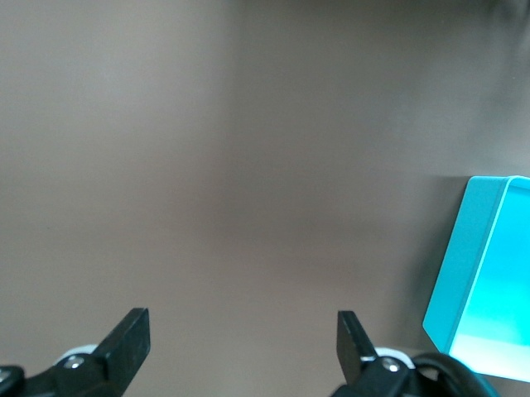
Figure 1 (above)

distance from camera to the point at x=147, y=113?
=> 52.5 cm
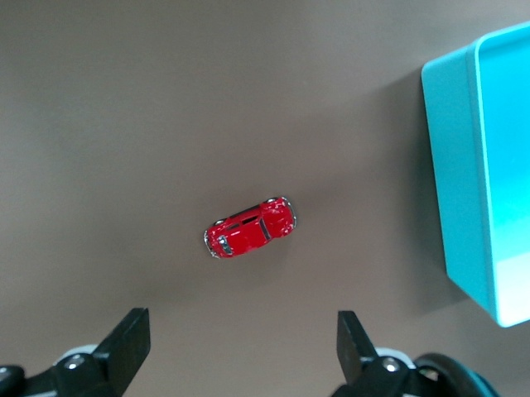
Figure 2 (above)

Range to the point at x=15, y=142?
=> 34.3 cm
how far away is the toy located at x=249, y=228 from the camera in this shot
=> 37.0 cm
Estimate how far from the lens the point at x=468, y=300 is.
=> 47.9 cm
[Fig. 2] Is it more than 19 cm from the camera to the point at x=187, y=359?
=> Yes
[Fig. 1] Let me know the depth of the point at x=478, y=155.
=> 55.4 cm
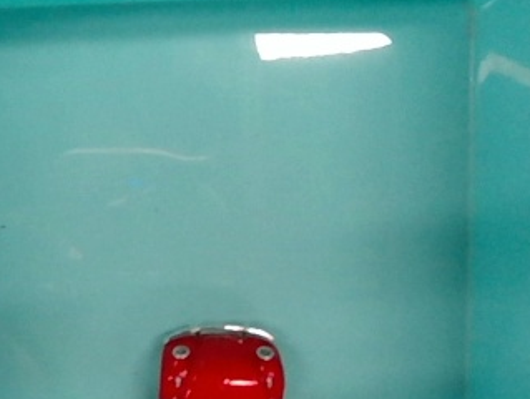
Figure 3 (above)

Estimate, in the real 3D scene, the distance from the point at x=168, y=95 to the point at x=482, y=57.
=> 12.0 cm
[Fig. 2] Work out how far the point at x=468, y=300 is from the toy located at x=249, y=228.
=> 36.2 cm
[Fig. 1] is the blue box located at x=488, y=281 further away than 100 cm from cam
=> No
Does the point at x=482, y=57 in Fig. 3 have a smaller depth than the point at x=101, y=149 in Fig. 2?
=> Yes
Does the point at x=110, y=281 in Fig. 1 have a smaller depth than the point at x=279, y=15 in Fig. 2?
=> No
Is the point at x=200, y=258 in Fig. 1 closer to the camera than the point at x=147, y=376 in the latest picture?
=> No
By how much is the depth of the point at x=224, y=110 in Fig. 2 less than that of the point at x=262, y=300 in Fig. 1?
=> 22.4 cm
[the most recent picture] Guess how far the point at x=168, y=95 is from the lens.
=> 24.2 cm
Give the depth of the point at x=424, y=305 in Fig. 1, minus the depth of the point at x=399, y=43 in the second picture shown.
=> 22.8 cm
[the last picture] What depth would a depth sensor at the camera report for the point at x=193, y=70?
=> 24.4 cm
